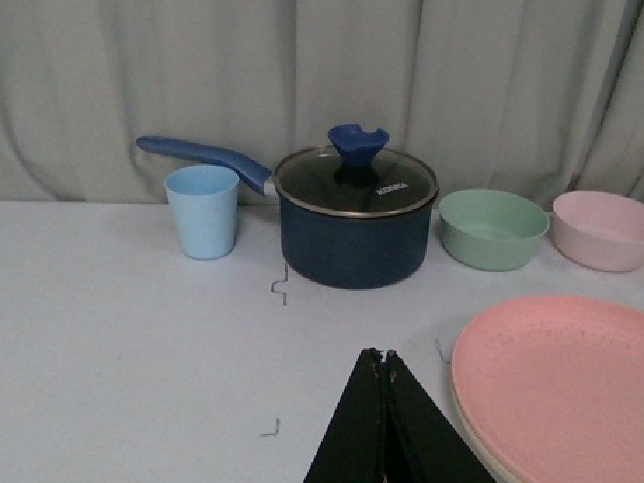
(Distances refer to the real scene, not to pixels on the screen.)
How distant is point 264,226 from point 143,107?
0.191 metres

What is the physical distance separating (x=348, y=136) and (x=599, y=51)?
27.9 cm

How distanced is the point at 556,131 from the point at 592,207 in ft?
0.340

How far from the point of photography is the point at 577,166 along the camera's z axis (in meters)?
0.672

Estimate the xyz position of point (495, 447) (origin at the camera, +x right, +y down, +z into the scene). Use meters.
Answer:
(0.113, 0.134, 0.365)

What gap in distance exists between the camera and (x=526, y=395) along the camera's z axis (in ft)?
1.447

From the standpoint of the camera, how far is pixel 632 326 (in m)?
0.493

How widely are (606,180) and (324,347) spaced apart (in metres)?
0.424

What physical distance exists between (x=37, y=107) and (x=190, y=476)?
0.454m

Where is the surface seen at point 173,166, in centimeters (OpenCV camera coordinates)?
(-17.7, -8.9, 66.4)

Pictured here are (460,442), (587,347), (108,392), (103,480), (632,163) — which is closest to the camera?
(460,442)

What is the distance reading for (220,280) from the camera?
574 mm

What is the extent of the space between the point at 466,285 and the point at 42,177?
0.517 m

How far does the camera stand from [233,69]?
1.947 ft

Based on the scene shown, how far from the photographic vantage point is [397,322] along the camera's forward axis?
0.524 m

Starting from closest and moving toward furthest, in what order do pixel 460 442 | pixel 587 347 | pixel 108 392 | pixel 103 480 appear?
pixel 460 442 → pixel 103 480 → pixel 108 392 → pixel 587 347

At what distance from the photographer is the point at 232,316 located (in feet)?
1.725

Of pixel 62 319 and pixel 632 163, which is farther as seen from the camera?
pixel 632 163

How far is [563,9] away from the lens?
0.567m

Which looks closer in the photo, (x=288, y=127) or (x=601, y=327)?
(x=601, y=327)

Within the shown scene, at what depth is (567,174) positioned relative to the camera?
670 mm

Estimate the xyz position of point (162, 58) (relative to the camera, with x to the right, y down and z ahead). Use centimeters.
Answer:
(-16.8, -19.2, 58.3)

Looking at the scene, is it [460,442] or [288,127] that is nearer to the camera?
[460,442]
